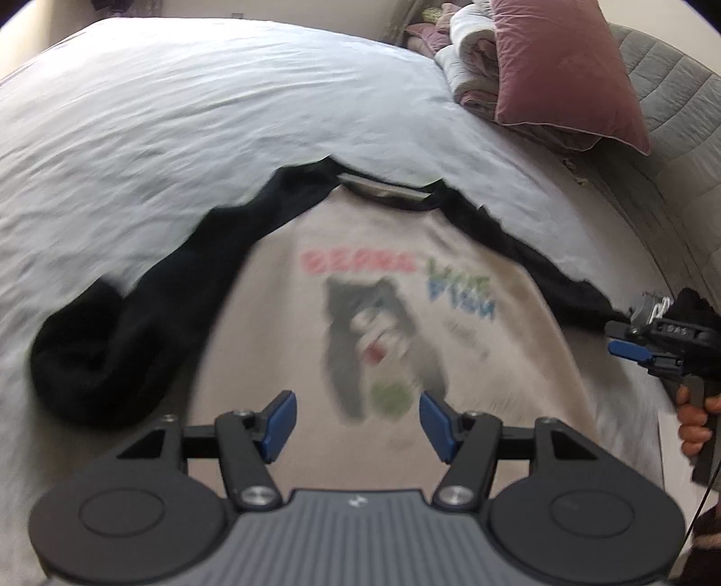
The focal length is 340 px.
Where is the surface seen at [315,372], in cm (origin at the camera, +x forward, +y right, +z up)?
(23.6, -3.0, -3.8)

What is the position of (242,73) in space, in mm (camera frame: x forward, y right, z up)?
(501, -223, 477)

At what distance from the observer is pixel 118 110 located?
1.125ft

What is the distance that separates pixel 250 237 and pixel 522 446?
22.9 centimetres

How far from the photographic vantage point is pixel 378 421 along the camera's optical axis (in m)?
0.229

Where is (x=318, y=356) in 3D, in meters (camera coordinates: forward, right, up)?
(0.243, -0.028, -0.028)

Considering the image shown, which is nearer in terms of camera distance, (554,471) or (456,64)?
(554,471)

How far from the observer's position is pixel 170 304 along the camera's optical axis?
0.189 meters

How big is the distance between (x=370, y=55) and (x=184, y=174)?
86.2cm

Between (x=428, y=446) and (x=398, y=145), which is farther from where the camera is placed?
(x=398, y=145)

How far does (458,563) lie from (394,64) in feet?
3.709

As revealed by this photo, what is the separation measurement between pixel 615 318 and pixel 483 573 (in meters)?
0.426

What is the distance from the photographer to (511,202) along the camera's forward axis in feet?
1.552

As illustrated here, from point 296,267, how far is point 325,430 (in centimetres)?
13.8

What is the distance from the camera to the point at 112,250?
0.758ft

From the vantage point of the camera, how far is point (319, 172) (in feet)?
1.138

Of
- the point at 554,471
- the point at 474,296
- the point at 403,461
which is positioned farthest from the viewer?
the point at 474,296

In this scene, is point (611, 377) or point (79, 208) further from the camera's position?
point (611, 377)

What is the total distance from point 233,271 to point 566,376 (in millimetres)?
328

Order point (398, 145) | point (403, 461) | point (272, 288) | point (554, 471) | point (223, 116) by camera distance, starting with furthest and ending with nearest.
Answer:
point (398, 145) → point (223, 116) → point (272, 288) → point (403, 461) → point (554, 471)

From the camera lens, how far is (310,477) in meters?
0.194

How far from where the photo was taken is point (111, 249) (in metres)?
0.231

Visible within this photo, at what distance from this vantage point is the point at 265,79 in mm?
501
